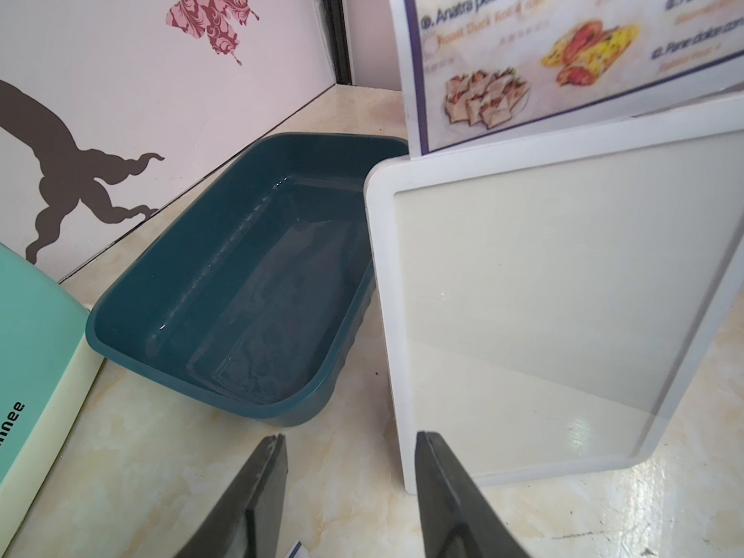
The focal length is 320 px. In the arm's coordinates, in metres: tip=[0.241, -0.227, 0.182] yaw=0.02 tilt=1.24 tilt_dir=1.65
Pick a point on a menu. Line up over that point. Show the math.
Menu: pixel (512, 64)
Where the gripper would land: (390, 536)
Gap right in the picture ~ 0.067 m
Gap up in the picture ~ 0.091 m
Picture right, in the arm's axes = (cos(yaw), sin(yaw)) = (cos(0.02), sin(0.02)) = (1.000, 0.020)
Picture up, in the arm's axes = (-sin(yaw), cos(yaw)) = (-0.020, 1.000)
Move = gap right * picture right + gap up * picture up = 0.067 * (1.000, 0.020) + 0.091 * (-0.020, 1.000) = (0.065, 0.092) m
New position = tip + move = (0.241, -0.227) + (0.065, 0.092) = (0.306, -0.135) m
Distance to move = sqrt(0.065**2 + 0.092**2) = 0.113 m
Lined up already (within 0.02 m)? 0.113 >= 0.02, so no
